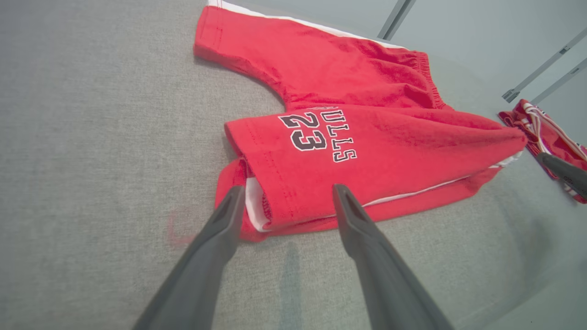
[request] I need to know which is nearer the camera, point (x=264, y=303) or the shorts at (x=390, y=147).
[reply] point (x=264, y=303)
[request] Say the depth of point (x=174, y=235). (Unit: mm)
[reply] approximately 124 mm
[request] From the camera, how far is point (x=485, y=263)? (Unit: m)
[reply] approximately 0.212 m
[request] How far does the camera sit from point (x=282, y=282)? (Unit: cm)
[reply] approximately 13.6 cm
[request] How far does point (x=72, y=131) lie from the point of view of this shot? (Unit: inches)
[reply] approximately 5.1 in
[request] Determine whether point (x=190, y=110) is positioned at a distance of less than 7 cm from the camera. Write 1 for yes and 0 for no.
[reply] 0
